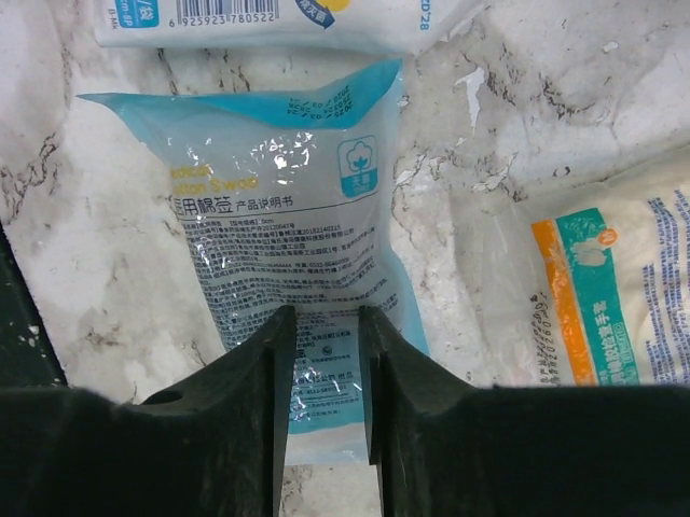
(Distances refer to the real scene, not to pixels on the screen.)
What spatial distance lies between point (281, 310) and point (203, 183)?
4.5cm

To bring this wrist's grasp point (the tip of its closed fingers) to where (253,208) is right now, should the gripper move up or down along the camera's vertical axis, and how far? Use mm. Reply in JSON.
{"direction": "up", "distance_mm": 33}

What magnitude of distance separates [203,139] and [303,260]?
1.78 inches

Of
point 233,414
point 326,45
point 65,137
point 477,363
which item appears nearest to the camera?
point 233,414

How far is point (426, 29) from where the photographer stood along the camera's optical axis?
12.0 centimetres

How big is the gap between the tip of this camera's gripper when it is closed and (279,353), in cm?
4.0

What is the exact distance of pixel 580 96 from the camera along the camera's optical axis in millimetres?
139

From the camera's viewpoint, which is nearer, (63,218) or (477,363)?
(63,218)

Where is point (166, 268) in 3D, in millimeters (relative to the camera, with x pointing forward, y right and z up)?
(163, -69, -3)

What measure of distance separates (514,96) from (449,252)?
0.190ft

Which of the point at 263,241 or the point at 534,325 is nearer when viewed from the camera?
the point at 263,241

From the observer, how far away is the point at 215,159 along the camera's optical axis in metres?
0.12

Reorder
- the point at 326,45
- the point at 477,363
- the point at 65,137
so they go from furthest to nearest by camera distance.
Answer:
1. the point at 477,363
2. the point at 65,137
3. the point at 326,45

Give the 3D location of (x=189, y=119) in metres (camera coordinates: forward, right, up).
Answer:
(0.120, -0.045, 0.040)

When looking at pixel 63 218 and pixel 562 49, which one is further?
pixel 63 218

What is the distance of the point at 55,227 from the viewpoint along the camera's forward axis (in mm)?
157

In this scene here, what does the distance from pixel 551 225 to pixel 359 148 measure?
6.8 centimetres

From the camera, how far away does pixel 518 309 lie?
15.7 cm

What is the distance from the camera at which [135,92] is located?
0.14 metres

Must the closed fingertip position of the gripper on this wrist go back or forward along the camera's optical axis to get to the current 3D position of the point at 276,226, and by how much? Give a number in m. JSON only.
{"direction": "back", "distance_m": 0.024}

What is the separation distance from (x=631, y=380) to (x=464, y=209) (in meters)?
0.09

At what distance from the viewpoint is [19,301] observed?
16.9 cm

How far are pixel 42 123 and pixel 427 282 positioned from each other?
0.485ft

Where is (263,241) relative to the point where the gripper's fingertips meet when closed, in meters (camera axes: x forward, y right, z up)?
(-0.022, -0.018, 0.024)

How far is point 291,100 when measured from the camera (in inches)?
4.82

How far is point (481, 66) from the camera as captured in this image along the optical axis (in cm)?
13.6

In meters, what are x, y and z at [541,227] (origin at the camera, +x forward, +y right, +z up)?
(0.138, 0.063, 0.011)
